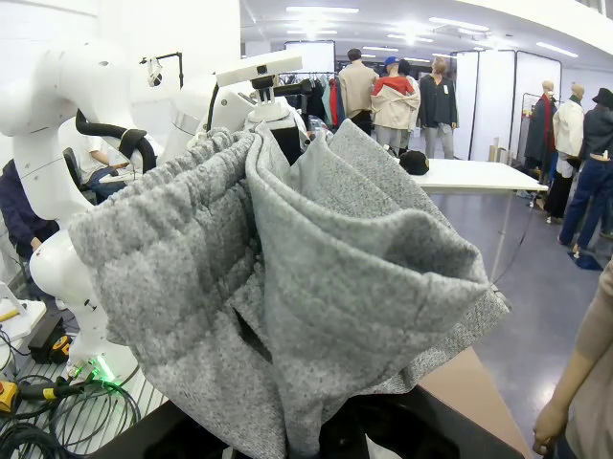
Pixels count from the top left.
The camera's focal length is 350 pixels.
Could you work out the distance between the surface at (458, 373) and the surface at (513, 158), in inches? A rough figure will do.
191 inches
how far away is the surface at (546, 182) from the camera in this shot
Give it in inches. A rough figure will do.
132 inches
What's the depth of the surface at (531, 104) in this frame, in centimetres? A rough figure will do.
395 centimetres
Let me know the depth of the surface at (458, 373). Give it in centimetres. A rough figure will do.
58 centimetres
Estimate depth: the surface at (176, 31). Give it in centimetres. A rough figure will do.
318 centimetres
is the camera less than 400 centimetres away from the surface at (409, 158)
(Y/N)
Y
